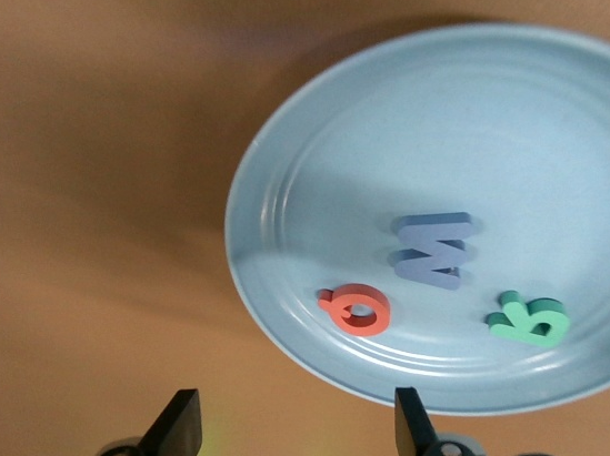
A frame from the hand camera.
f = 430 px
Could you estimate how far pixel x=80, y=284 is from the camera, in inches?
10.8 in
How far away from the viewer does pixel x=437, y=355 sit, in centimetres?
23.1 cm
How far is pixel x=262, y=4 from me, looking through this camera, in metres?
0.156 m
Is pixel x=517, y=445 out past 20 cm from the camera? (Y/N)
Y
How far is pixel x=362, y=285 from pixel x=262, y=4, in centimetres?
13.1 cm
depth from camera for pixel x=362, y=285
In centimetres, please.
21.5 cm
